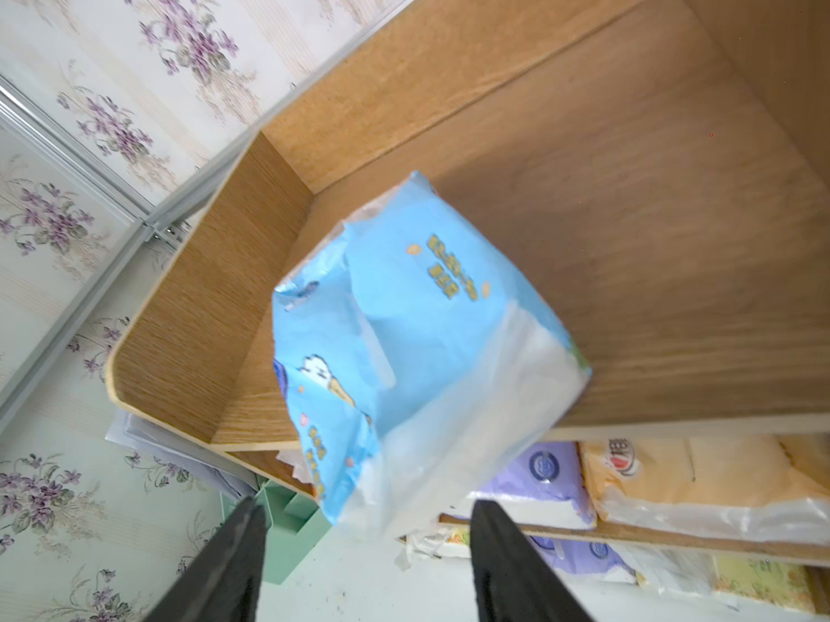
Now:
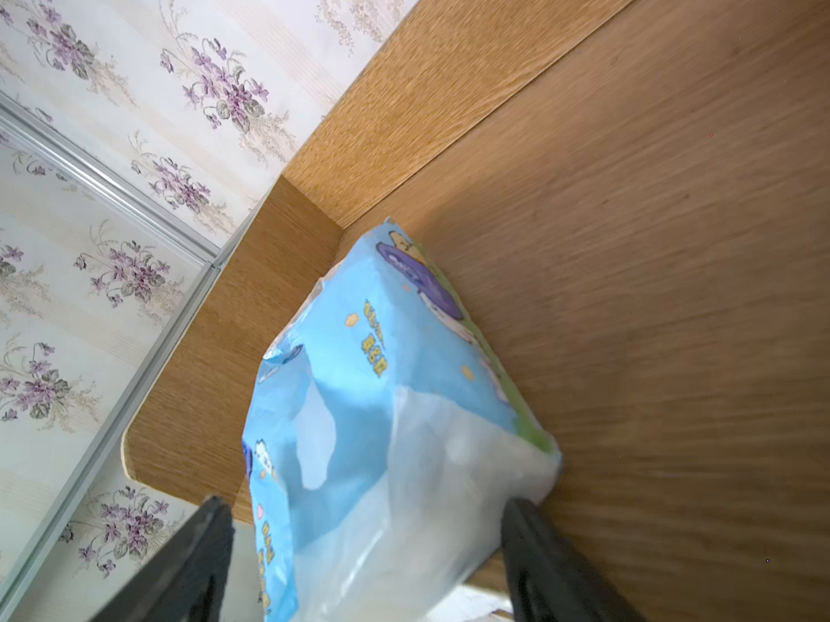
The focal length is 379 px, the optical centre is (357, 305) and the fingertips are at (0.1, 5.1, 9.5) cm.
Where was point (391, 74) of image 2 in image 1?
[386, 54]
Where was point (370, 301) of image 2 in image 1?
[438, 235]
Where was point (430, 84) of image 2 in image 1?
[419, 69]
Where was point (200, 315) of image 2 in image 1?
[185, 252]
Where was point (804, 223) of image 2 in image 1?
[697, 193]
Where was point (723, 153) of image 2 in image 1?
[650, 149]
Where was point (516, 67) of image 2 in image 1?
[493, 69]
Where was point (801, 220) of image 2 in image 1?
[695, 191]
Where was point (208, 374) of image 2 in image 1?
[192, 309]
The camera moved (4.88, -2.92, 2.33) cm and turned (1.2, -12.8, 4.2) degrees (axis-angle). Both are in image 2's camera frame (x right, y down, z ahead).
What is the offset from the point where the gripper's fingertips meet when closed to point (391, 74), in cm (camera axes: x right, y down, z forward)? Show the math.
In image 1: (386, 54)
Lens distortion: small
With the camera's turn undone = (386, 54) rotated by (-1.2, 12.8, -4.2) degrees = (454, 52)
Shift in x = 454 - 391 = 63 px
Pixels from centre = 454 - 357 = 97 px
Depth = (focal length * move right - pixels from centre * move ahead) / shift = (379 * 4.88 - 97 * 2.33) / 63 = (1849.52 - 226.01) / 63 = 1623.51 / 63 = 25.8 cm
Right of the camera ≈ 2.3 cm
Down from the camera ≈ -14.7 cm
Offset = (right, down, depth) - fingertips = (2.3, -14.7, 25.8) - (0.1, 5.1, 9.5) = (2.2, -19.8, 16.3) cm
Would closing now pinch that exact spot? no
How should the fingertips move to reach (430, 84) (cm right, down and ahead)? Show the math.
In image 1: (419, 69)
Lens distortion: small
With the camera's turn undone = (419, 69) rotated by (-1.2, 12.8, -4.2) degrees = (491, 59)
Shift in x = 491 - 430 = 61 px
Pixels from centre = 491 - 357 = 134 px
Depth = (focal length * move right - pixels from centre * move ahead) / shift = (379 * 4.88 - 134 * 2.33) / 61 = (1849.52 - 312.22) / 61 = 1537.3 / 61 = 25.2 cm
Right of the camera ≈ 4.8 cm
Down from the camera ≈ -13.7 cm
Offset = (right, down, depth) - fingertips = (4.8, -13.7, 25.2) - (0.1, 5.1, 9.5) = (4.7, -18.8, 15.7) cm
Would closing now pinch that exact spot? no
